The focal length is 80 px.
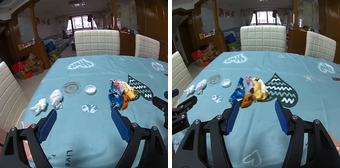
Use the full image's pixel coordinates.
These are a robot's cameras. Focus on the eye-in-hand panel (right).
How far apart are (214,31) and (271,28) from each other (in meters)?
2.077

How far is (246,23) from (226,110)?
244.98 inches

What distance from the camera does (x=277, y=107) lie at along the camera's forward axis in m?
0.105

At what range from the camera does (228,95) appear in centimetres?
27.0

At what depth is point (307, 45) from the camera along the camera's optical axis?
1.778ft

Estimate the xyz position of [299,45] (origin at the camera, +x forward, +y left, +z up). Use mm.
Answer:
(1505, -1017, 908)

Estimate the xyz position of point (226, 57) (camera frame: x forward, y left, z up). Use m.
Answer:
(0.524, 0.214, 0.189)

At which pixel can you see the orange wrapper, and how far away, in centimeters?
(247, 100), 23.1 centimeters

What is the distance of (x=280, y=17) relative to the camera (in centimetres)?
368.1

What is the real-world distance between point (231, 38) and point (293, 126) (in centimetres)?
291.6

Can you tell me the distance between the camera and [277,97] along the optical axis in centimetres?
25.2

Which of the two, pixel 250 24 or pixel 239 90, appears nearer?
pixel 239 90

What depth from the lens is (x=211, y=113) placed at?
218 mm

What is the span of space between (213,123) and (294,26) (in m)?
2.065

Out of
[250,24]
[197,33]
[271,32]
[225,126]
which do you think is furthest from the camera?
[250,24]

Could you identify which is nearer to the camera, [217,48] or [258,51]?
[258,51]

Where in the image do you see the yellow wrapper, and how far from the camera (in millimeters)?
(259, 90), 252 millimeters

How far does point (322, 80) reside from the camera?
0.952 ft

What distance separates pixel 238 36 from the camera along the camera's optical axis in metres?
3.218
